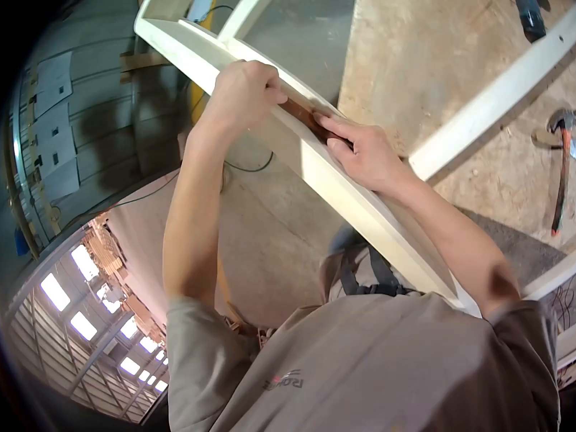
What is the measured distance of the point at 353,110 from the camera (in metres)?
0.347

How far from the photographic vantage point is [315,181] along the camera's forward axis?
0.294m

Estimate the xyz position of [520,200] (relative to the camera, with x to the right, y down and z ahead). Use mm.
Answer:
(438, -36, 245)

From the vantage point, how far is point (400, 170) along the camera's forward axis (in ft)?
0.808

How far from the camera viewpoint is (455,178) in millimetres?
310

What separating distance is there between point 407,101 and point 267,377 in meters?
0.457

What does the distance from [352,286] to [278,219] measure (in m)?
1.407

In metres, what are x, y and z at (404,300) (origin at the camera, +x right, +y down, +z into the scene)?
(0.155, 0.117, 0.256)

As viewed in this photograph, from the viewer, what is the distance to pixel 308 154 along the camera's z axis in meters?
0.283

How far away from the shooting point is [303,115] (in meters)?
0.297

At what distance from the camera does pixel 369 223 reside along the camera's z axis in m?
0.287

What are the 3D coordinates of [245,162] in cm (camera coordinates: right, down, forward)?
(-32.4, -39.5, 160.5)

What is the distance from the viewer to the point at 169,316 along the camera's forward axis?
0.238 metres

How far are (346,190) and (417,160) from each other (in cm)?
14.3

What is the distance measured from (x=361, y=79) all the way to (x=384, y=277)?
0.361 metres

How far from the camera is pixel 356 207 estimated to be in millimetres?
287
